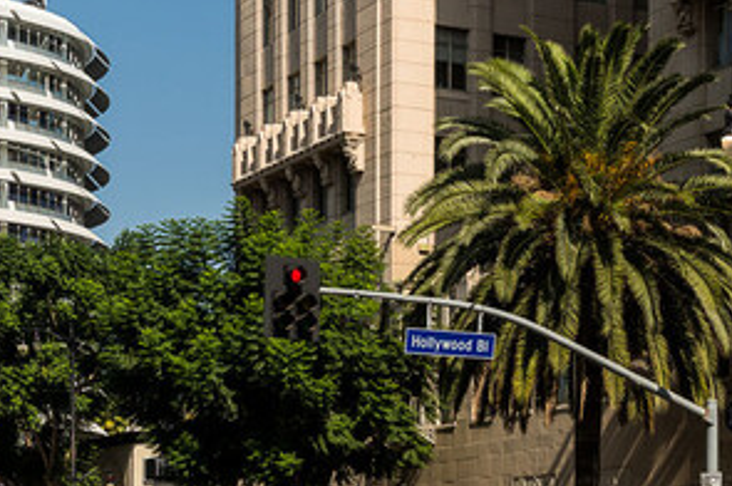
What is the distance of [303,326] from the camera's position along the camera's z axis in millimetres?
30414

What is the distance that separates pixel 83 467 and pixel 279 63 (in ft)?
60.8

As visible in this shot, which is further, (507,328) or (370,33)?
(370,33)

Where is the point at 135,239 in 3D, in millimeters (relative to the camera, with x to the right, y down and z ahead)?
(-7310, -115, 61821)

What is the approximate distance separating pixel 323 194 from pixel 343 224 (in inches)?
299

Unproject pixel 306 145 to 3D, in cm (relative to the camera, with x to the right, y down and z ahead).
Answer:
(-205, -338, 6746)

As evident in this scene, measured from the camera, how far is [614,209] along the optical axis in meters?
42.2

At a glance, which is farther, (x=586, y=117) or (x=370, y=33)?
(x=370, y=33)

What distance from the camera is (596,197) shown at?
42274mm

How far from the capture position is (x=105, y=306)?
57804 mm

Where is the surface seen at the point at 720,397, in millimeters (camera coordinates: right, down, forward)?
(8135, 3551, 45565)

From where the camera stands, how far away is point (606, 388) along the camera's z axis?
41738mm

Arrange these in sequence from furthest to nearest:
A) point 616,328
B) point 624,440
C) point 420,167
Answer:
1. point 420,167
2. point 624,440
3. point 616,328

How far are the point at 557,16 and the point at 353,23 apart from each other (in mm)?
6812

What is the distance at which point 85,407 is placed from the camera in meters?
73.2

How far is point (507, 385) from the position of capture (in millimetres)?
44282

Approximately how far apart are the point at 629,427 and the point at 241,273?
39.0 ft

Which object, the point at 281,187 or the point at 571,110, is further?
the point at 281,187

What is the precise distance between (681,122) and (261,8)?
107 feet

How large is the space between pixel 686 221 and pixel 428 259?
5935 millimetres

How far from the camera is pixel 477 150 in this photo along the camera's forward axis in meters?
62.8

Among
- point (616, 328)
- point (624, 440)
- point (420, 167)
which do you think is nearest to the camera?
point (616, 328)

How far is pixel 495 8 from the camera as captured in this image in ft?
213
